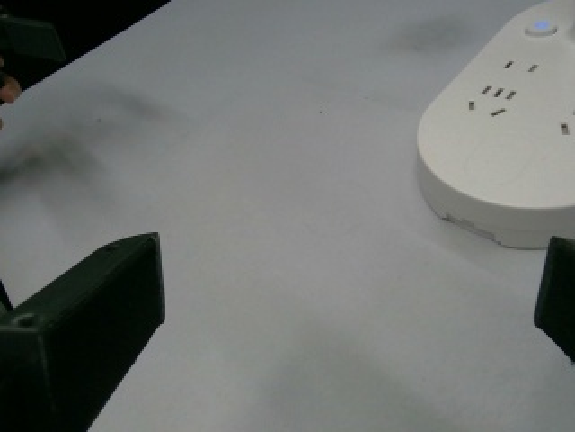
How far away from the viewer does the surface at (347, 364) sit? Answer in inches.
6.5 in.
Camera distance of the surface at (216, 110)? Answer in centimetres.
32.8 cm.
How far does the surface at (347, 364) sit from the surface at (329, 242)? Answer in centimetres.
6.5 cm.
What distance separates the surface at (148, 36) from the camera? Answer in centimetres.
49.0 cm.
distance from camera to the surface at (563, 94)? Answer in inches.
7.0 in.
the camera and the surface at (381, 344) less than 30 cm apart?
Yep.
